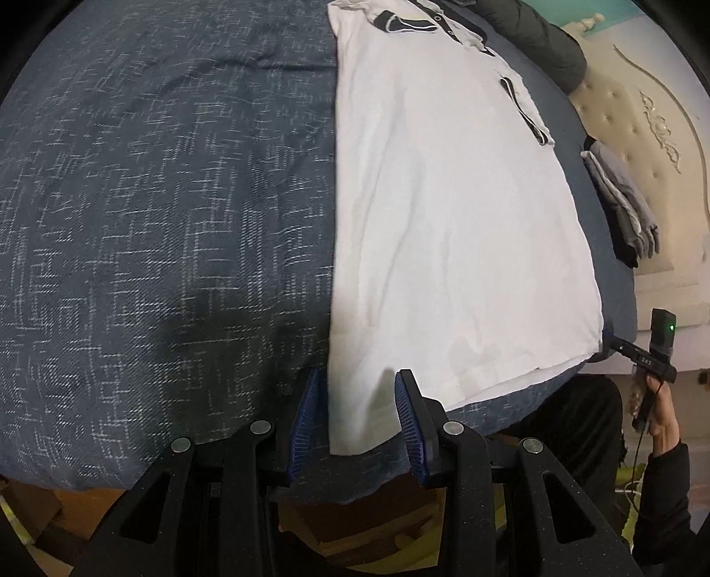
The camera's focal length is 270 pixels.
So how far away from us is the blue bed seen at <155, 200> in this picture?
100 mm.
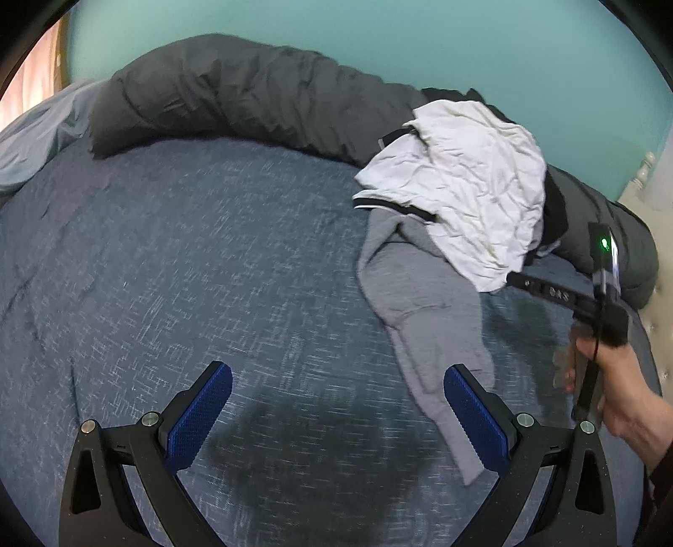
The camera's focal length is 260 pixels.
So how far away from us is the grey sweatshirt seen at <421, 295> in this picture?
277 mm.
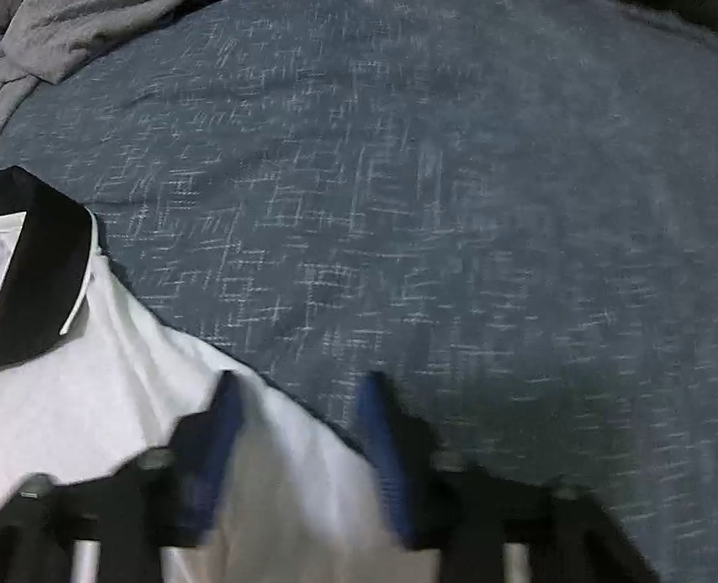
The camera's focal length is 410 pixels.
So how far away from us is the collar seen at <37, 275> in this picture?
134 mm.
